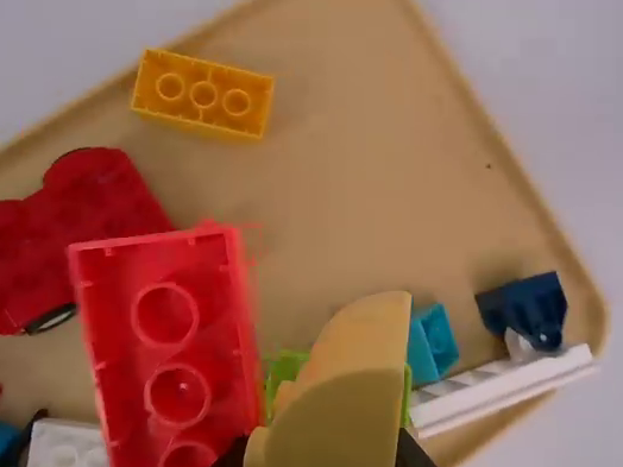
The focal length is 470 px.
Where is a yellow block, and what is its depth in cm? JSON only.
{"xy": [203, 93], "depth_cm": 23.6}
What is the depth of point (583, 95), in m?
0.277
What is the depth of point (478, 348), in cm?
26.6
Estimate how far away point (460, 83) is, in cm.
26.5
